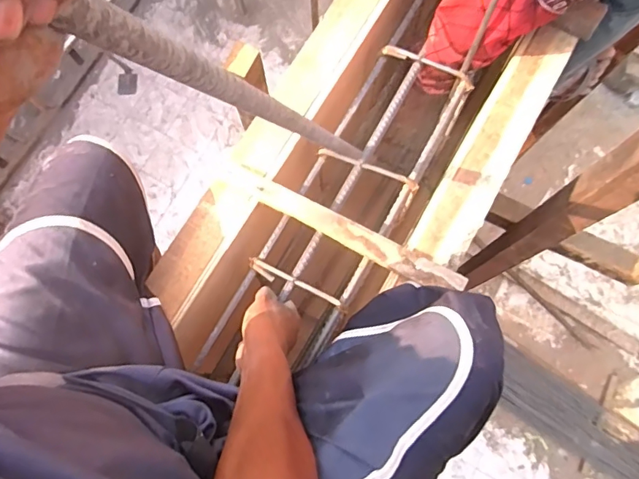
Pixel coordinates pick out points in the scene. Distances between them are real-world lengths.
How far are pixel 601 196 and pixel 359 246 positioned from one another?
0.36 metres

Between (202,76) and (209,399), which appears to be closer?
(202,76)

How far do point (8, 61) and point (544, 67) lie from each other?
26.30 inches

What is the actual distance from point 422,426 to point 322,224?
279mm

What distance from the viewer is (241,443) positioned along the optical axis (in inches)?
15.75

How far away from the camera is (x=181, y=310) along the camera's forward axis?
61.0 cm

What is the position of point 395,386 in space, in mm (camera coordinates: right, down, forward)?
(66, 128, 421)

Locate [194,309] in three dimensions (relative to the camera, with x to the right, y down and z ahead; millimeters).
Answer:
(-170, 94, 655)

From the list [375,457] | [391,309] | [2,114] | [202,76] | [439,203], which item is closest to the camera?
[2,114]

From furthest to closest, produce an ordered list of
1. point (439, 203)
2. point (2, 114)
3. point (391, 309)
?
point (439, 203) > point (391, 309) > point (2, 114)

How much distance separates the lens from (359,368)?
0.44m

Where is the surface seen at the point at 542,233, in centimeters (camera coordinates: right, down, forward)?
(39.0, -1.0, 84.8)

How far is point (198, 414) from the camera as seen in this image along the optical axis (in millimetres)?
463

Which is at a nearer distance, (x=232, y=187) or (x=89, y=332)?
(x=89, y=332)

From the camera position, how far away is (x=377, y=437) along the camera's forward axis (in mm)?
410

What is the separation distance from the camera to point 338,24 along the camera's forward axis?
0.70 meters

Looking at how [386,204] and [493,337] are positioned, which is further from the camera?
[386,204]

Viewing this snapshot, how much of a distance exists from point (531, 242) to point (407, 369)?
591 millimetres

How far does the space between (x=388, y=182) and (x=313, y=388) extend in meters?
0.32

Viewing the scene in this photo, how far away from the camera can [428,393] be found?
42.6 centimetres

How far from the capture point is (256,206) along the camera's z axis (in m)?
0.65

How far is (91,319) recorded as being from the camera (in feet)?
1.67

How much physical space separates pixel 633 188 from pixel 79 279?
2.210ft
